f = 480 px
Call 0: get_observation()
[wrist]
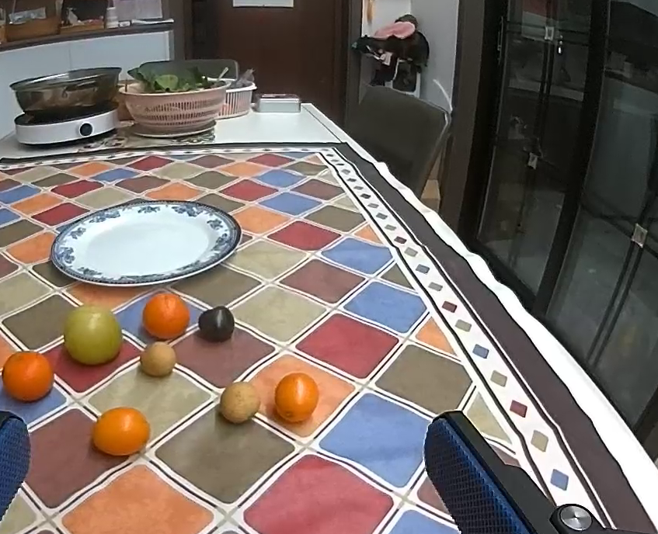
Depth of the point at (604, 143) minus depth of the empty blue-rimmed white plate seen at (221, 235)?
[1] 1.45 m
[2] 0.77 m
2
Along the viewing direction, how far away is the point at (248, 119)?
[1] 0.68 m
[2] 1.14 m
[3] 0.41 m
2
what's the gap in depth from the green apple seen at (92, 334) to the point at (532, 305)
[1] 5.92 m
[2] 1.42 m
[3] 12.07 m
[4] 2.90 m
2
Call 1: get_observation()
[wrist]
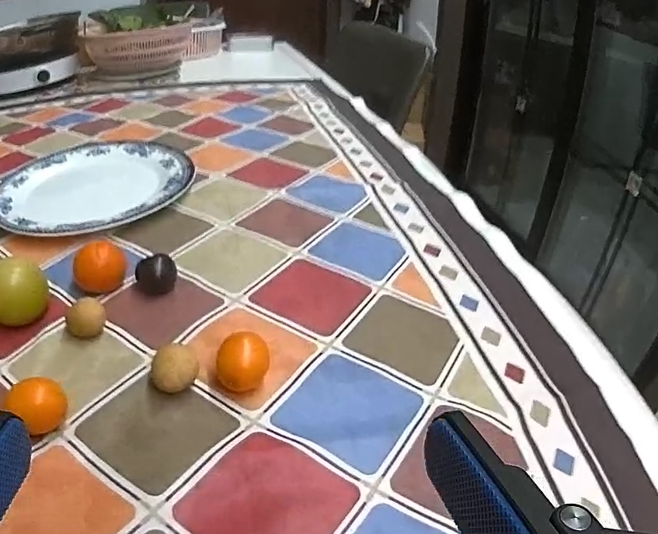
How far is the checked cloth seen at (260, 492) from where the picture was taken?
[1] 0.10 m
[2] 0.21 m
2
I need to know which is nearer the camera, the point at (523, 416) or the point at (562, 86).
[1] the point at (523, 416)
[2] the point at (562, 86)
1
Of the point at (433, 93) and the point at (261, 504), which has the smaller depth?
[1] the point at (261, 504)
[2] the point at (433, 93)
1
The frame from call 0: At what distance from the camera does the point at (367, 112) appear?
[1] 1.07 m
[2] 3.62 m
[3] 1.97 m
1
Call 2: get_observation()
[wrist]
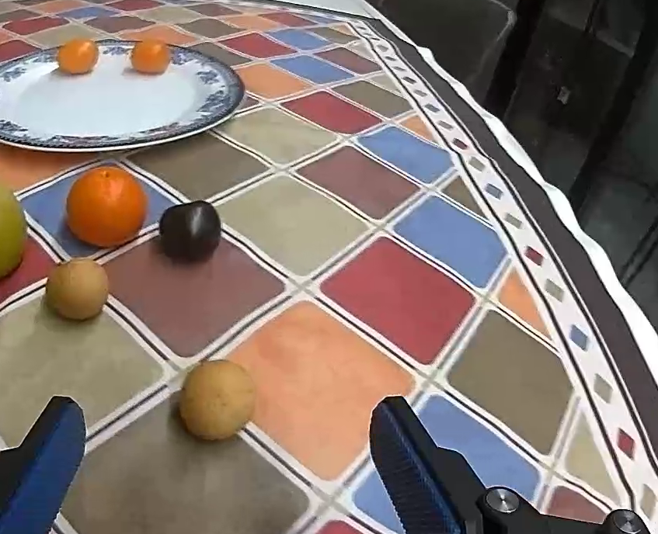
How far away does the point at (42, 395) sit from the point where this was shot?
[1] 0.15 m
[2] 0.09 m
1
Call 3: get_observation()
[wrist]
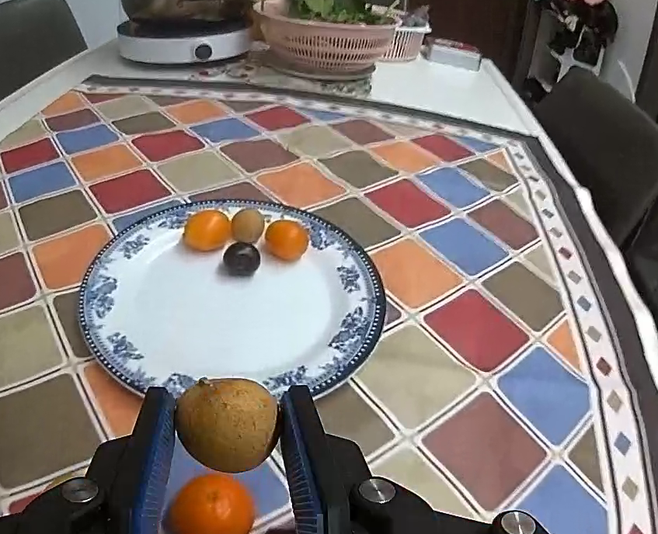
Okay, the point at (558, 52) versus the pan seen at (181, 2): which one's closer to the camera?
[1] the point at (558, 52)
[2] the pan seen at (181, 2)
2
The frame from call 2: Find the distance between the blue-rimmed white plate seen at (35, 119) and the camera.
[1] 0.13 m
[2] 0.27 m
2
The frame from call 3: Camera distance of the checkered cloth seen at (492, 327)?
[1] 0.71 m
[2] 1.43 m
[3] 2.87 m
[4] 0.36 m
4
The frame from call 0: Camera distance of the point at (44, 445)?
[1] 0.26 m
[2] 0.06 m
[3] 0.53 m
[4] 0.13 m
1
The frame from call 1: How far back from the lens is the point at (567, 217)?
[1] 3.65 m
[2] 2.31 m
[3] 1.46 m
3
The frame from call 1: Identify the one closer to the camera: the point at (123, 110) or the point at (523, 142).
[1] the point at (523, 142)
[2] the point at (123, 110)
2
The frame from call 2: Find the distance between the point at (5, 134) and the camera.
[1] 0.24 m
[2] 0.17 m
1
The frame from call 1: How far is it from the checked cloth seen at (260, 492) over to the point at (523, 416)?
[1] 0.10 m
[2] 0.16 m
2
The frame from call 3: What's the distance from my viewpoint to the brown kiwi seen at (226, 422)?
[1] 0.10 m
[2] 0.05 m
1
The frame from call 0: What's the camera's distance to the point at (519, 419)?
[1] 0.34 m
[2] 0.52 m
1
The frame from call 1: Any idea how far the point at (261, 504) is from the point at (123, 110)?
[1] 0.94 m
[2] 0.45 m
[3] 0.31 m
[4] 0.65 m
4
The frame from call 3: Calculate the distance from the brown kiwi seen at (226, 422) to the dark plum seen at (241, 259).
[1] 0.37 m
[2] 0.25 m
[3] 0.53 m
2
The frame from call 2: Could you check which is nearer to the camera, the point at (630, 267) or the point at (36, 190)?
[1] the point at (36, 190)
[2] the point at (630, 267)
1
